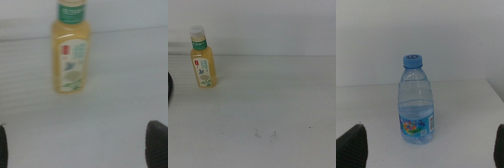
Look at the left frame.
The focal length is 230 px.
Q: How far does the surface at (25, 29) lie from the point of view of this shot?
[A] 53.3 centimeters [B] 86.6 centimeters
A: [A] 53.3 centimeters
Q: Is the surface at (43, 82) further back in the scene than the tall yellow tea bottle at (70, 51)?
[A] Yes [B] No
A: [A] Yes
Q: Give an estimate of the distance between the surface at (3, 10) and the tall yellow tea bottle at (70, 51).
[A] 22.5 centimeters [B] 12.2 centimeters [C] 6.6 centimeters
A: [A] 22.5 centimeters
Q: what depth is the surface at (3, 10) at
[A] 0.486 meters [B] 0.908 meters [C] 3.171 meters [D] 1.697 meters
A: [A] 0.486 meters
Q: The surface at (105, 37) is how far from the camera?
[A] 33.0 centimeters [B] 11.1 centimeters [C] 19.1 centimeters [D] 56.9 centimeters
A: [D] 56.9 centimeters
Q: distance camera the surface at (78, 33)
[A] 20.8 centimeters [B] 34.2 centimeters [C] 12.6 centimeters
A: [B] 34.2 centimeters
